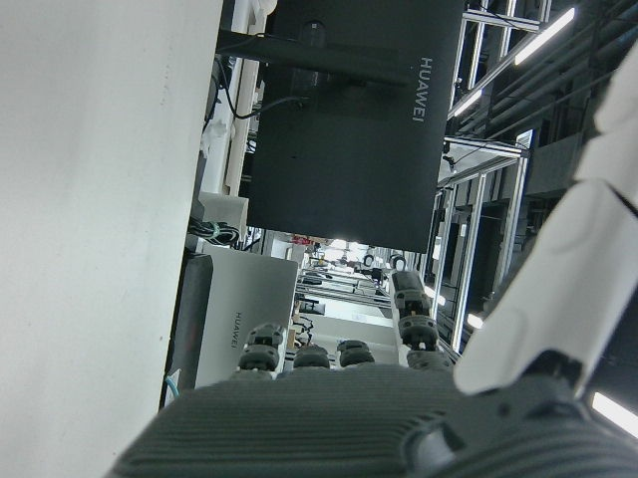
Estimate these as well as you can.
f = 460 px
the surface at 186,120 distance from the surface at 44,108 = 23.9 centimetres
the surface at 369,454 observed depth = 7.6 centimetres
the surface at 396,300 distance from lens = 21.9 centimetres
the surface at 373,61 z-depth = 68.3 centimetres
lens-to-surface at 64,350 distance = 31.7 centimetres
